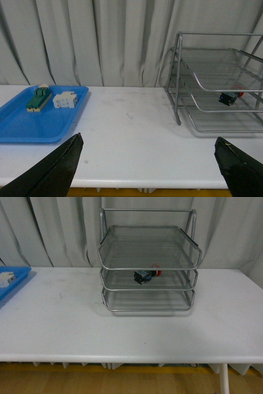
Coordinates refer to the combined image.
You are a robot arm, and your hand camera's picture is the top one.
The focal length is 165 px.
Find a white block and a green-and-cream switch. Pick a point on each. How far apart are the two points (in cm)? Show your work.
White block: pixel (65, 100), depth ≈ 58.2 cm
Green-and-cream switch: pixel (39, 99), depth ≈ 59.0 cm
Difference in the image plane ≈ 9.8 cm
Depth difference = 59.0 - 58.2 = 0.8 cm
Total distance = √(difference in the image plane² + depth difference²) = √(9.8² + 0.8²) = 9.8 cm
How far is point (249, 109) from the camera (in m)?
0.592
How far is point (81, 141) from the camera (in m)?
0.101
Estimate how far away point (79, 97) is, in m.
0.656
